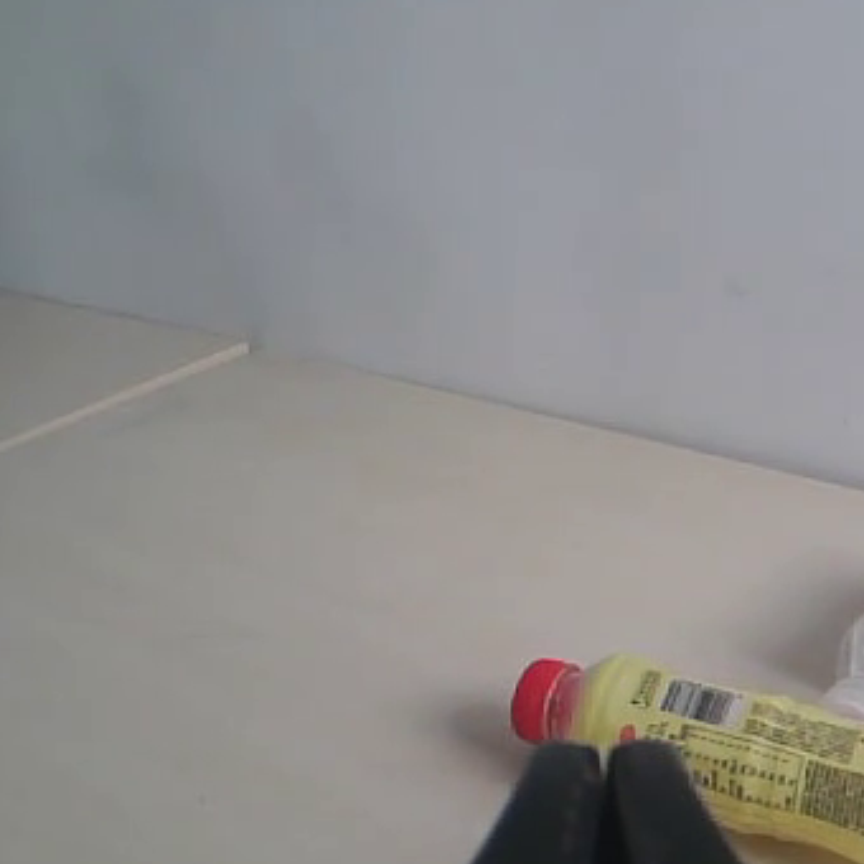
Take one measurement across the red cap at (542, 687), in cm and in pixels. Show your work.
Real span ~ 3.8 cm
Endpoints: (521, 735), (555, 659)
Span in the image = sqrt((555 - 521)**2 + (735 - 659)**2) = 83 px
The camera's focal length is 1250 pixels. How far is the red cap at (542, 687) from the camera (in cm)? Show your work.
Depth = focal length * real span / span in the image = 1250 * 3.8 / 83 = 57.2 cm
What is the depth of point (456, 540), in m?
0.81
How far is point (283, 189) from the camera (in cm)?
103.9
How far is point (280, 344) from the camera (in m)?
1.13
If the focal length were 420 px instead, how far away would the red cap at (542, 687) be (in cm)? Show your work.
Depth = focal length * real span / span in the image = 420 * 3.8 / 83 = 19.2 cm
